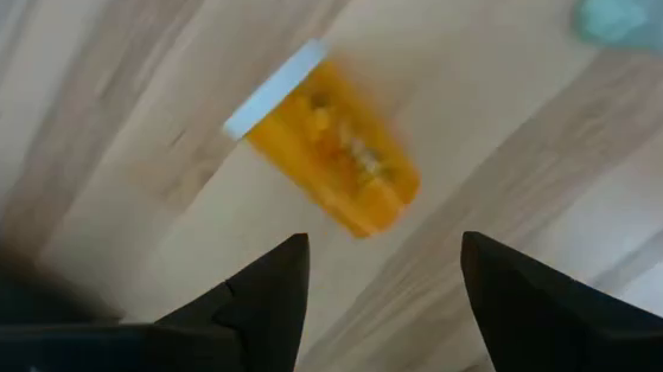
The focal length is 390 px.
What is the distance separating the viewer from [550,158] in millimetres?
167

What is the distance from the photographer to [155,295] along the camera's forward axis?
8.33 inches

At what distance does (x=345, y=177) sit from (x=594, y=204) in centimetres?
12.3

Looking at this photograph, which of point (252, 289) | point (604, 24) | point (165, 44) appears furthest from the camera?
point (165, 44)

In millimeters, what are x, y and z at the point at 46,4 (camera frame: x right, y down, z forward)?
(-112, -72, 155)

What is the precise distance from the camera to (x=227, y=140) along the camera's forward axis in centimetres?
17.3

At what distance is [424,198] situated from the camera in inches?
7.05

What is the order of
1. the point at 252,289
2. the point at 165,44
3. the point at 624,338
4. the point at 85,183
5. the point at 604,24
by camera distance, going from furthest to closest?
the point at 85,183, the point at 165,44, the point at 604,24, the point at 252,289, the point at 624,338

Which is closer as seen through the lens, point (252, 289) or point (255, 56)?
point (252, 289)

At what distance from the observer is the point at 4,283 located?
19.6 centimetres

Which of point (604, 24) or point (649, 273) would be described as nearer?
point (604, 24)

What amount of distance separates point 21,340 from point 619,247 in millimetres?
227

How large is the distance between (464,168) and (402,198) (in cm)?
3.8

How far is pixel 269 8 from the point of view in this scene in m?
0.15

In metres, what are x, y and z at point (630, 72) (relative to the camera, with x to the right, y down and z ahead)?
(0.123, -0.047, 0.150)

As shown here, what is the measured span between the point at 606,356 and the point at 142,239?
7.77 inches

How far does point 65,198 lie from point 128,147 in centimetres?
4.5

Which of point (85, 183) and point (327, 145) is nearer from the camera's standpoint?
point (327, 145)

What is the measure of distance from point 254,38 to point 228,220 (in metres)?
0.09

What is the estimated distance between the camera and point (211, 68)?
161 millimetres

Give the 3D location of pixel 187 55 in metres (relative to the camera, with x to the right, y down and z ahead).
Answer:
(-0.059, -0.054, 0.159)

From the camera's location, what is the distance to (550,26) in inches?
5.73

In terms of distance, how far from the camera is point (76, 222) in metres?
0.20
